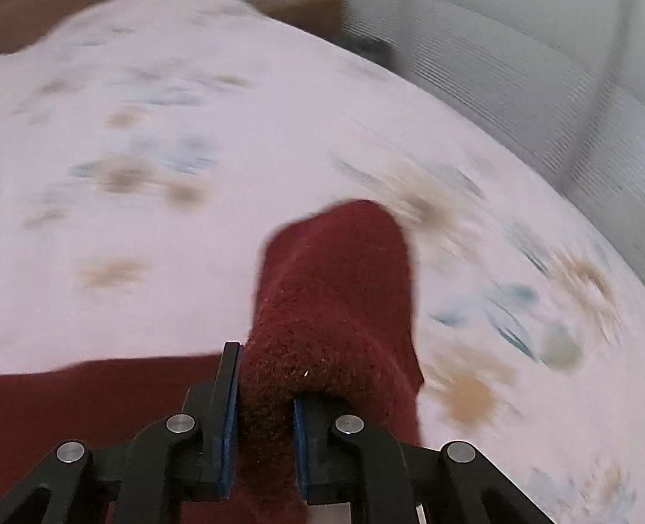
The z-distance from the camera to the surface at <138, 298> is 31.9 centimeters.
Of the two, the surface at <543, 96> and the surface at <420, 193>, the farther is the surface at <543, 96>.
From the viewpoint, the surface at <173, 174> is farther than the surface at <418, 350> by approximately 13.3 centimeters.
Of the surface at <36, 220> and the surface at <61, 381>, the shallower in depth is the surface at <61, 381>.
